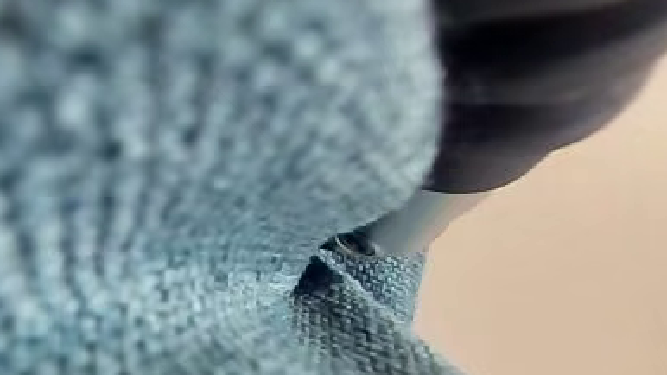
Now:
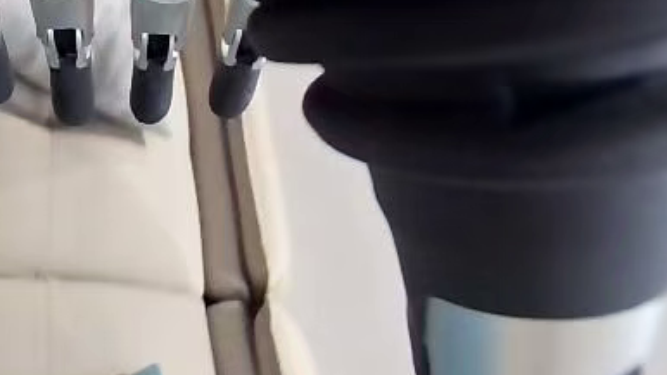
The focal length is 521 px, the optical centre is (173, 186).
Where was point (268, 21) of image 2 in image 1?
on the gripper
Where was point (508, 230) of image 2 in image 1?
on the gripper
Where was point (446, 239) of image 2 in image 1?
on the gripper
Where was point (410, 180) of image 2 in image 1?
on the gripper
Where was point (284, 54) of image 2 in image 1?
on the gripper
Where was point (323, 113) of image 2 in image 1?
on the gripper
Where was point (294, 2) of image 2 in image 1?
on the gripper
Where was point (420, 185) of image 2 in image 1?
on the gripper
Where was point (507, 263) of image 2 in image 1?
on the gripper
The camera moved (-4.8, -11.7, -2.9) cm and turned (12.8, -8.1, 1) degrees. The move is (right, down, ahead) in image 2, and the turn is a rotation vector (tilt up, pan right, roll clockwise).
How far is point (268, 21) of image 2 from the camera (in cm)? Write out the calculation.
Match in image 1: it moves with the camera, so can't triangulate
Depth by eye: about 6.2 cm
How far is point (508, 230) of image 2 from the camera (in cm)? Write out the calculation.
Match in image 1: it moves with the camera, so can't triangulate
Depth by eye: about 5.7 cm
